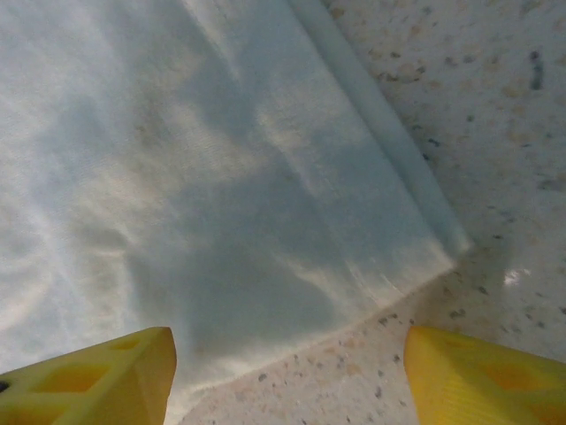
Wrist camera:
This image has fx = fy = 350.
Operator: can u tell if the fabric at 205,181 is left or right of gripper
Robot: left
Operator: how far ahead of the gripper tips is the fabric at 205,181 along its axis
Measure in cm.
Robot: 2.4 cm
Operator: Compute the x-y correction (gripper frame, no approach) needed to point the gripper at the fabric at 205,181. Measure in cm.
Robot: left 2.4 cm, up 3.7 cm
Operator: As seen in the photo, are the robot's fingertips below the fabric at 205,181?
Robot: yes
